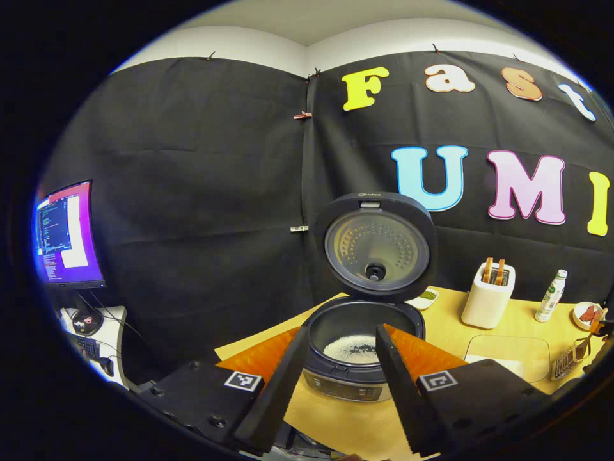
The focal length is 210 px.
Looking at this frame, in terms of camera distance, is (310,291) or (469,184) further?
(310,291)

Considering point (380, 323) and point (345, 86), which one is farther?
point (345, 86)

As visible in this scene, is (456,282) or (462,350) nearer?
(462,350)

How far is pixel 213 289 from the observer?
815mm

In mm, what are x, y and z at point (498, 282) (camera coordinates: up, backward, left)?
(-159, -345, -499)

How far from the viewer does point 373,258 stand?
389 mm

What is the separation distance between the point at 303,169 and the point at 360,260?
837mm

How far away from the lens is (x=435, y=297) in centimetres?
59.4

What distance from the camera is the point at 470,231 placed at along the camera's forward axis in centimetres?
60.6

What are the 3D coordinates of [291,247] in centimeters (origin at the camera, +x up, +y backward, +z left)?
(-10.2, -108.7, 8.5)

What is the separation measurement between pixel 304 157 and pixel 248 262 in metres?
0.697

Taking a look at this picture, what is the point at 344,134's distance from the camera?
93.5 centimetres

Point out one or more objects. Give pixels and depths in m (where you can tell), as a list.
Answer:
- rice cooker (352, 378): 0.209 m
- monitor (67, 234)
- small dish (426, 296): 0.616 m
- wire chopstick holder (566, 363)

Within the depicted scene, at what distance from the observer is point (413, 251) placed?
32.6cm

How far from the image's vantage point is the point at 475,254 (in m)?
0.596

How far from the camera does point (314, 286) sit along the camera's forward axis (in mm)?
1172

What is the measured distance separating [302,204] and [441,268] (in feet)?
2.604

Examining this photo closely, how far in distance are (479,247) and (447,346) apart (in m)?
0.482
